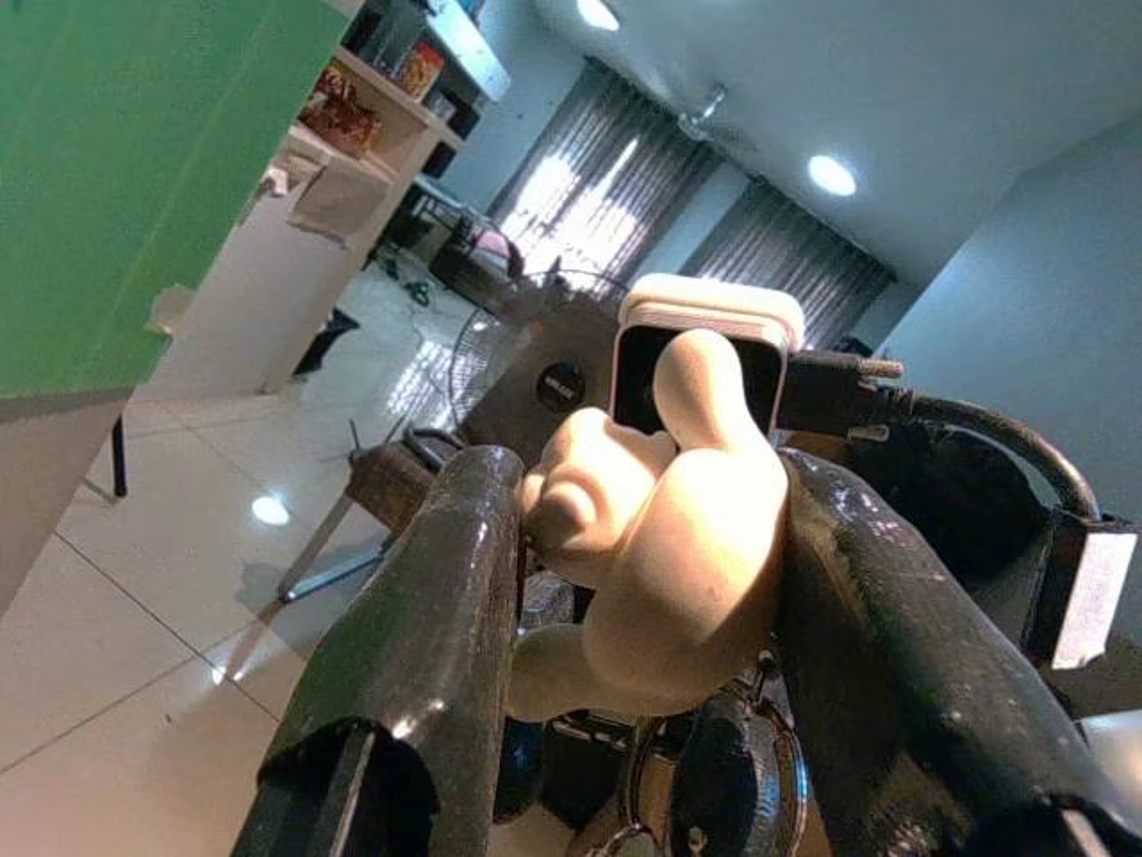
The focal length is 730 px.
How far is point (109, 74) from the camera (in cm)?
38.5
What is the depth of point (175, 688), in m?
1.092
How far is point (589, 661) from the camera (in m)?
0.092
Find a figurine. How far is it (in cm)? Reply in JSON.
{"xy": [657, 518], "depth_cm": 8.6}
